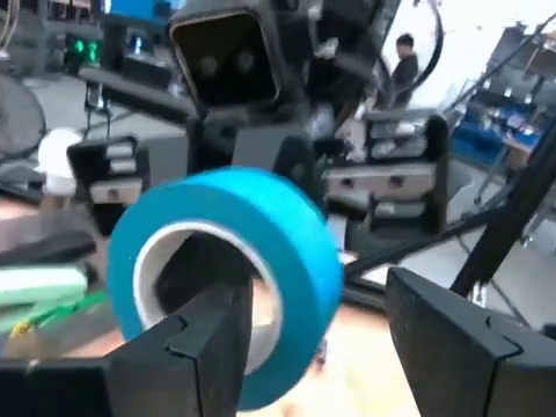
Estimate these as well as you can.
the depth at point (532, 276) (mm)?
Looks like 3349 mm.

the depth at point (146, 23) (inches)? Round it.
33 in, roughly.

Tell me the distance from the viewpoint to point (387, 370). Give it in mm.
I'd say 492 mm.

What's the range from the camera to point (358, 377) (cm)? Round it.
That's 46 cm.

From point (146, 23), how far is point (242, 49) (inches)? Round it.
It comes to 32 in.

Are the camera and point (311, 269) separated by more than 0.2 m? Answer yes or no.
No.

